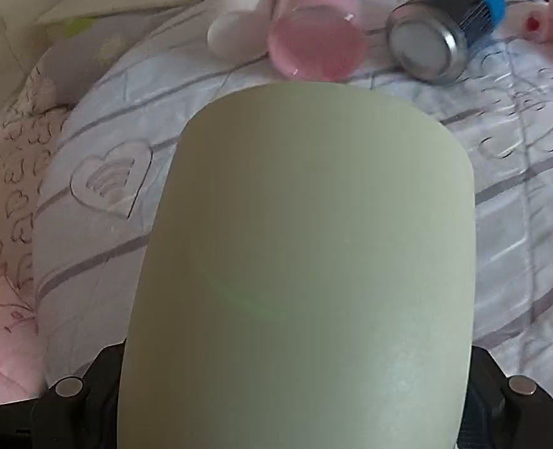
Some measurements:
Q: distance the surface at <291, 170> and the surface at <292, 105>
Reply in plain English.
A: Straight-line distance, the surface at <291, 170> to the surface at <292, 105>: 1.4 cm.
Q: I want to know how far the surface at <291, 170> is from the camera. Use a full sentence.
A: From where the picture was taken, the surface at <291, 170> is about 6.6 cm away.
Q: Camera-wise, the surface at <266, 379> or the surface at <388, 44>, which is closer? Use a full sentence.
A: Of the surface at <388, 44> and the surface at <266, 379>, the one nearer the lens is the surface at <266, 379>.
